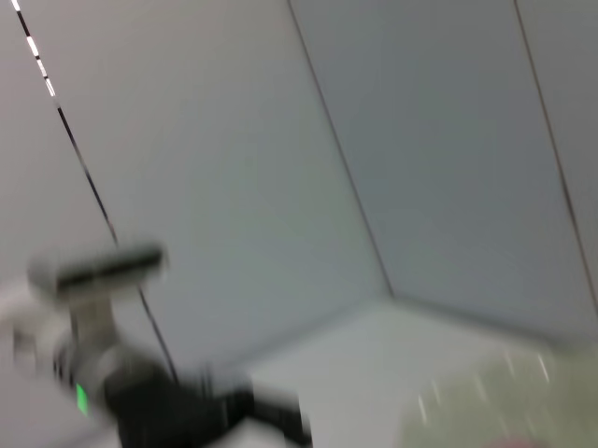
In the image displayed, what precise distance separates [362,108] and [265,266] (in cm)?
28.3

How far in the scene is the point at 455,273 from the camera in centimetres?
75.4

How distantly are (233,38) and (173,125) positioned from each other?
0.157m

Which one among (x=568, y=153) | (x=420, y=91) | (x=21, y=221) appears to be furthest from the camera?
(x=21, y=221)

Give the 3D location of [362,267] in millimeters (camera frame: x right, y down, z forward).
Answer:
(94, 70, 932)

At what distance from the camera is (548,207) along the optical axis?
560mm

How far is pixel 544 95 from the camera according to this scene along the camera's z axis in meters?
0.511

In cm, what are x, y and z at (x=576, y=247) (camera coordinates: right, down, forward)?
(26.1, 2.2, 55.0)

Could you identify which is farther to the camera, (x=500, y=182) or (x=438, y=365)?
(x=438, y=365)

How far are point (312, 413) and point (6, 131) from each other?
53.2 cm

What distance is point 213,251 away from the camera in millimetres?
853

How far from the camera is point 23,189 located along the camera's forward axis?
2.473 feet

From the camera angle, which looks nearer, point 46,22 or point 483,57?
point 483,57

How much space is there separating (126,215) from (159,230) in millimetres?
50

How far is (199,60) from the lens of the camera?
82.2 cm

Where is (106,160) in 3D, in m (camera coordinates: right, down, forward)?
(-0.278, -0.091, 0.793)

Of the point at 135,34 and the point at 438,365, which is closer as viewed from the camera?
the point at 438,365

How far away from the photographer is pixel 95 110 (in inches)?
30.85

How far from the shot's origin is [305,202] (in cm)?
89.1

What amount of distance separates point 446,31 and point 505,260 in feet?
0.863

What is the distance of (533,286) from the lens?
62.6 centimetres

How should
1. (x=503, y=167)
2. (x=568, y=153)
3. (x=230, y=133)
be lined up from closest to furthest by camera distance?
(x=568, y=153)
(x=503, y=167)
(x=230, y=133)

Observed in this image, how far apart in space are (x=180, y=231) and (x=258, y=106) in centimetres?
22.0
